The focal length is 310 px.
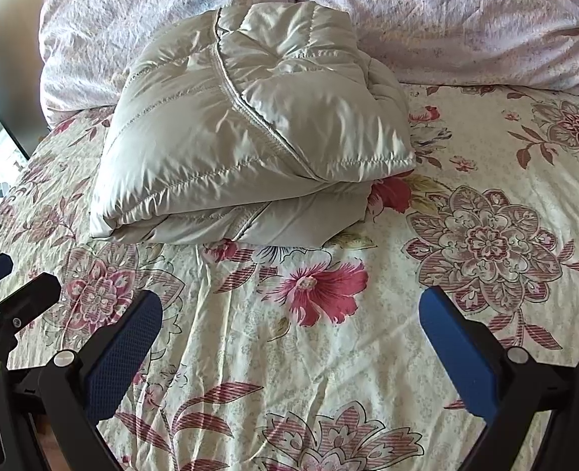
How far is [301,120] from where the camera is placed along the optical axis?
205 mm

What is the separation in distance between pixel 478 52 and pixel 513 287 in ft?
1.11

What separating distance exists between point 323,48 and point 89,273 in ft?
1.12

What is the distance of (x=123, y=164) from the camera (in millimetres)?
224

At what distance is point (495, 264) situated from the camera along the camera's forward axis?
220mm

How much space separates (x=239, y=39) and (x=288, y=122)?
0.495ft

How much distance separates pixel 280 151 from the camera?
20.7cm

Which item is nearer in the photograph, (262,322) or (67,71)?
(262,322)

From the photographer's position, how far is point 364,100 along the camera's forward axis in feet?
0.70

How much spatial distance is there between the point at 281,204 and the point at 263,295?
75 mm

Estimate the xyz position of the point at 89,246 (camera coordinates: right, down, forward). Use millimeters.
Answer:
(-237, 19, 313)

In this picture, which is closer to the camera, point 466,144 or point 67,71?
point 466,144

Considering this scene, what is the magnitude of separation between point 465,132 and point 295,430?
351 millimetres

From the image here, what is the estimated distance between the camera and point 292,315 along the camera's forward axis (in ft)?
0.77

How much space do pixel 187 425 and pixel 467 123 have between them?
42.6cm

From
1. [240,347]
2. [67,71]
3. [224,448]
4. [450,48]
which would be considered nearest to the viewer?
[224,448]

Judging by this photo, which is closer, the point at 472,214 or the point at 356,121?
the point at 356,121

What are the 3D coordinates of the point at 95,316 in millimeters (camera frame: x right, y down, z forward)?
(-193, 86, 260)

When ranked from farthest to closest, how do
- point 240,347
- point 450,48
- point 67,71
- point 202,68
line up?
point 67,71, point 450,48, point 202,68, point 240,347

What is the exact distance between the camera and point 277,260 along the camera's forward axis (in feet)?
0.87

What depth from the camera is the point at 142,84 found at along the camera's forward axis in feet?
0.89

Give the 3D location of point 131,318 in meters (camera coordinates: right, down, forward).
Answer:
(-0.049, 0.027, 0.085)

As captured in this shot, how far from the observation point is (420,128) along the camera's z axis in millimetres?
324
